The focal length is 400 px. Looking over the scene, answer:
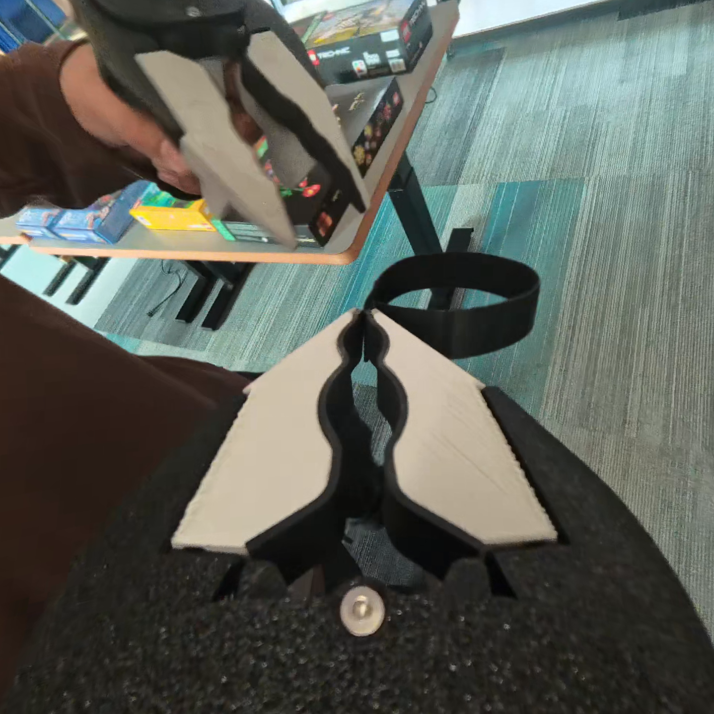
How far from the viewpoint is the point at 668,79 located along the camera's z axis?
1.436 m

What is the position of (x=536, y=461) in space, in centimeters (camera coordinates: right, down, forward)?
(3.5, 2.0, 7.7)

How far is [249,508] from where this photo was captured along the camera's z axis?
0.069 m

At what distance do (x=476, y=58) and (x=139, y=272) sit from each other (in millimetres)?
2116

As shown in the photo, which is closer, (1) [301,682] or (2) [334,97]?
(1) [301,682]

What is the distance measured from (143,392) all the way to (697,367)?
1.239 metres

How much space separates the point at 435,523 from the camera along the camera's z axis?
0.219 feet

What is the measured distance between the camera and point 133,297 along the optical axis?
7.273 feet

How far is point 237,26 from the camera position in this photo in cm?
20.3

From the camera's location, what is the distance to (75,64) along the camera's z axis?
228 mm

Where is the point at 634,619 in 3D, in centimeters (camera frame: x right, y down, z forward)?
(3.8, 3.6, 5.4)

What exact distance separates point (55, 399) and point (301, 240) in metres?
0.543

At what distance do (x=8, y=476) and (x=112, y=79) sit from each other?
0.618 feet

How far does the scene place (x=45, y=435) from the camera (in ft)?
0.700

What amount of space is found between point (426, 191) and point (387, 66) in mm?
844

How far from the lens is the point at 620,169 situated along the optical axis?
1.345 m

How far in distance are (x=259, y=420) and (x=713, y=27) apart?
7.546 feet

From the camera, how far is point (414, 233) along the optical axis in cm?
110.7

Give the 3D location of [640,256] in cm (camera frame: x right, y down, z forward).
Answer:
(85.5, -30.0, 118.1)
